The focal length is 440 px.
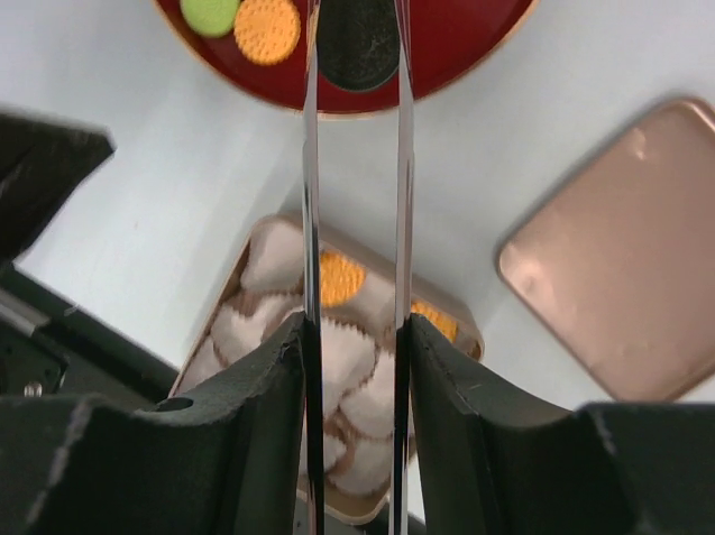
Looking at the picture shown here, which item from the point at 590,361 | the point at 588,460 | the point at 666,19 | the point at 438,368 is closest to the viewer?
the point at 588,460

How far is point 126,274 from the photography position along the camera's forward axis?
376 millimetres

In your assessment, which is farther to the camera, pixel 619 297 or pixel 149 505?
pixel 619 297

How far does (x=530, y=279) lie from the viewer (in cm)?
33.7

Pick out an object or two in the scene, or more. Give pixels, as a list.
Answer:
- dark cookie [357, 43]

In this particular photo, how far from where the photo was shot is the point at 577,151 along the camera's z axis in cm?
31.8

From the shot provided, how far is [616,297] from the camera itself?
33.3cm

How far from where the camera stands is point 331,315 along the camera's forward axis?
340 millimetres

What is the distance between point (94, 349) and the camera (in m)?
0.401

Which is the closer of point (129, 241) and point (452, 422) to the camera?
point (452, 422)

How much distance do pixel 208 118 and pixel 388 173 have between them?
5.80 inches

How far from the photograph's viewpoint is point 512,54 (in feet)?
1.017

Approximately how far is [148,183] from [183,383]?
16.4 centimetres

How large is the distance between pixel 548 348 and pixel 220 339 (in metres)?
0.262

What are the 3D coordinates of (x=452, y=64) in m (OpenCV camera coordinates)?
(0.068, -0.144, 0.309)

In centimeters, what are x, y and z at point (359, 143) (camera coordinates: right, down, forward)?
(0.2, -9.4, 33.3)

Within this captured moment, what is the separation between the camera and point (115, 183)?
14.19 inches

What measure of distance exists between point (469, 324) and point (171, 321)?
0.251 m
